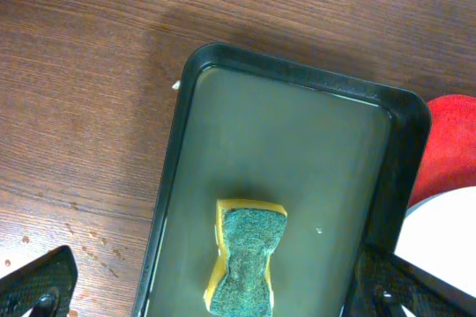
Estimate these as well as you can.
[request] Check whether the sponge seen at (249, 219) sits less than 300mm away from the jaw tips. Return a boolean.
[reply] true
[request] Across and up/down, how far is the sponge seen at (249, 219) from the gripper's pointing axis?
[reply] right: 25mm, then down: 70mm
